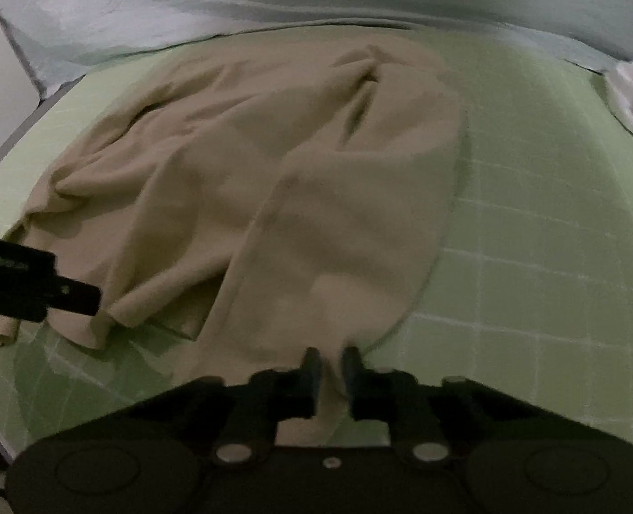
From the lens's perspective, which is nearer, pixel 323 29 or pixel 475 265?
pixel 475 265

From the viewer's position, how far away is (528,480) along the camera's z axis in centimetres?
3.9

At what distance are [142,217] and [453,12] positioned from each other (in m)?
0.543

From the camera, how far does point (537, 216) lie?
0.666ft

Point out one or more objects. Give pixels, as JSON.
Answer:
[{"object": "garment", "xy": [247, 177]}]

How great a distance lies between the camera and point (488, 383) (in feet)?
0.487

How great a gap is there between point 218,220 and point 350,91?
0.182 m

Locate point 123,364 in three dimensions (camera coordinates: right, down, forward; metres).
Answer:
(-0.119, 0.064, 0.176)

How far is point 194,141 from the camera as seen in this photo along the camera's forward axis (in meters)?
0.201

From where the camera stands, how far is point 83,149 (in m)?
0.318

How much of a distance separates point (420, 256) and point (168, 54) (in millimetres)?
625

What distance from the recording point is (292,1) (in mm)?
459

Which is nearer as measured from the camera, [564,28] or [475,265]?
[475,265]

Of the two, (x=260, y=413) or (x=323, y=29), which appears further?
(x=323, y=29)

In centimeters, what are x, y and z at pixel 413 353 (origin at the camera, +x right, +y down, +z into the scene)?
(4.9, 4.9, 16.3)

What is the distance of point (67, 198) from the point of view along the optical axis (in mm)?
257

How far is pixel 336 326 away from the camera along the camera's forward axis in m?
0.156

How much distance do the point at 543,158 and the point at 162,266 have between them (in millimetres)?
310
